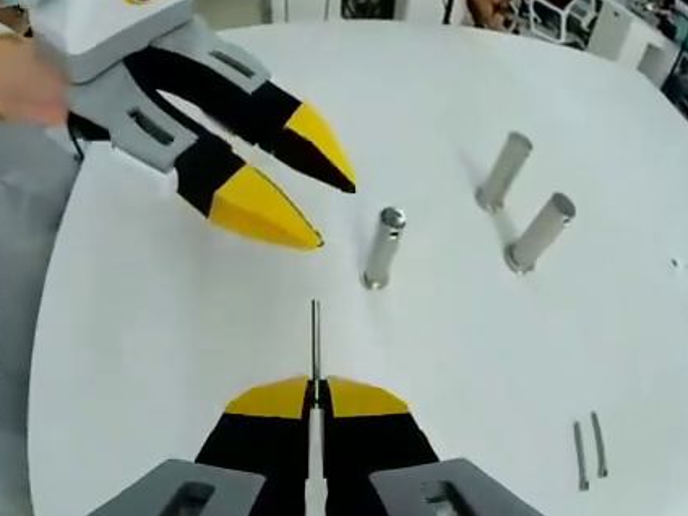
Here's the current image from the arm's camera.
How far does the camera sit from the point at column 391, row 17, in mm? 706
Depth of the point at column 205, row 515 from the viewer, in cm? 4.4
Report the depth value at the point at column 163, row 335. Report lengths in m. 0.183
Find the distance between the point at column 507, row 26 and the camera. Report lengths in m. 1.649
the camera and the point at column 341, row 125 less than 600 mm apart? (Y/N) Y
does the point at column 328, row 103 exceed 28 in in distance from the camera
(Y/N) N
